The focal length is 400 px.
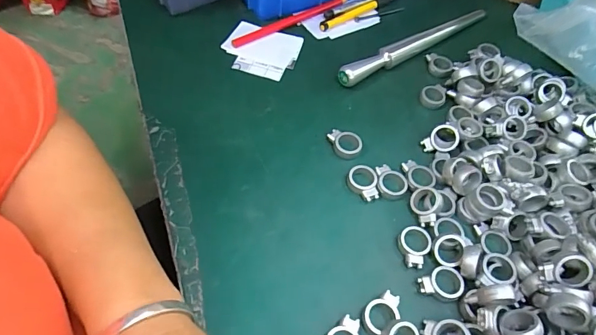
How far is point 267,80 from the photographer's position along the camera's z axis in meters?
0.428

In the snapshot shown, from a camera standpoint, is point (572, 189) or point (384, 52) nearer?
point (572, 189)

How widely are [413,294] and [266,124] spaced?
0.201m

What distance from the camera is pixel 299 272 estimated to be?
313mm

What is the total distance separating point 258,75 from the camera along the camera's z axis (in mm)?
431

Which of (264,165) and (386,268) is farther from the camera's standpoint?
(264,165)

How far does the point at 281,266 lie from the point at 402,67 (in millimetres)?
269

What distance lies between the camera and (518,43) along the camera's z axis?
534 mm

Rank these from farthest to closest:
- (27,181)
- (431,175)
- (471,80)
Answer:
1. (471,80)
2. (431,175)
3. (27,181)

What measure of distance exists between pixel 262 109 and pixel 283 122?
0.091 ft

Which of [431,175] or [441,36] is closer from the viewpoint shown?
[431,175]

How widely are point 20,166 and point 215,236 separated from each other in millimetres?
139

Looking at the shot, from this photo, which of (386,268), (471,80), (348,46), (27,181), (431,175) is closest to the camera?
(27,181)

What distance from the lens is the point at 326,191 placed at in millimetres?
360

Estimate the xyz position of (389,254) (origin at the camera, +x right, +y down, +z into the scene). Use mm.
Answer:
(74, 70, 327)

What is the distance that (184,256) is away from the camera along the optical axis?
0.311 meters

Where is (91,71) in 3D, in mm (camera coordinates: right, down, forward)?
(-754, -352, 1492)

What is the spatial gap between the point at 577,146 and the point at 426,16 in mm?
257

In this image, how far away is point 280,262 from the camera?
0.317 metres

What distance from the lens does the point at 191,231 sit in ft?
1.063

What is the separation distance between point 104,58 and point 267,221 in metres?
1.450

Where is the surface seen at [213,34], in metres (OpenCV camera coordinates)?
(-0.096, -0.151, 0.461)

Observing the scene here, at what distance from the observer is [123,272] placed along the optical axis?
0.749 ft
